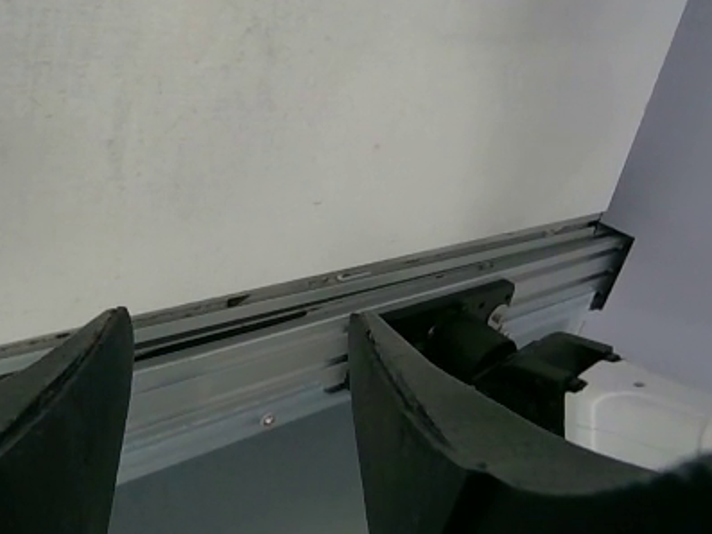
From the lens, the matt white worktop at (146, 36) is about 32.4 centimeters away.
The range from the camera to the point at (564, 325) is 83.7 centimeters.
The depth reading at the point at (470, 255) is 62.7 centimeters.
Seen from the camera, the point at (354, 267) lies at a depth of 52.0 centimeters.
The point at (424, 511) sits 8.3 centimeters from the camera.
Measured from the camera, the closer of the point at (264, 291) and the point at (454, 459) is the point at (454, 459).
